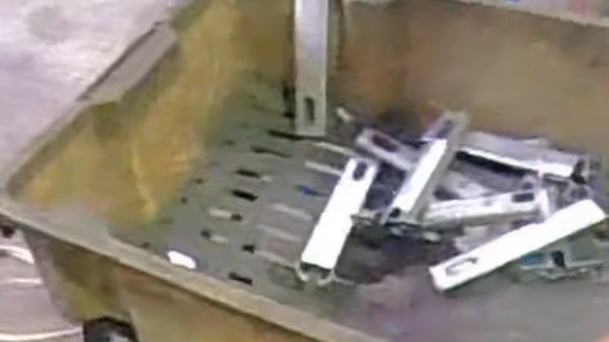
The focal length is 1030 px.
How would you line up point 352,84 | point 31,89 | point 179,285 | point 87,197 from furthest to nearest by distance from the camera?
point 31,89, point 352,84, point 87,197, point 179,285

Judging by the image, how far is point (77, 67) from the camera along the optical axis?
6.802 feet

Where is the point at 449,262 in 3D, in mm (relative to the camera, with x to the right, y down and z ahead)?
(124, 78, 877)

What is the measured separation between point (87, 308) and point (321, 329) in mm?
266

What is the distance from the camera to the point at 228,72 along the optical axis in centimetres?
103.6

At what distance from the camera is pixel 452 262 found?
0.876 meters

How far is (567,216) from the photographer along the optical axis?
2.918 feet

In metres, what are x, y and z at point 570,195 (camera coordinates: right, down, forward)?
(0.236, 0.022, 0.903)

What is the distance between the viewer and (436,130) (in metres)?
0.978

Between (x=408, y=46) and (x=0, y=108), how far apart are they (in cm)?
129.0

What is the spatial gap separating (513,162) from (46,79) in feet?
4.368

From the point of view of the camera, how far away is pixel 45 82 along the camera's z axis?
2.071 meters

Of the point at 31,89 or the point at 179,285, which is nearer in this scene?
the point at 179,285

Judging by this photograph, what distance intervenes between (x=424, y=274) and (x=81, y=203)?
0.972ft

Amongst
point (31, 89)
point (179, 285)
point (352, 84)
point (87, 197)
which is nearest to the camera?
point (179, 285)

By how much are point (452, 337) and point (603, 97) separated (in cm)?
26.1

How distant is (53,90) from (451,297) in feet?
4.579

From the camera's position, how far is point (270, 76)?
1055mm

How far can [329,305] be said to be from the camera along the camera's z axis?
85.4cm

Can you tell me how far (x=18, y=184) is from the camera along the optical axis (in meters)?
0.783

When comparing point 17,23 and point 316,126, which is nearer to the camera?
point 316,126

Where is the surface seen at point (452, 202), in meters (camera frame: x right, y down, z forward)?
(0.132, 0.028, 0.917)

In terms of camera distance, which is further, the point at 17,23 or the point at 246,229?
the point at 17,23
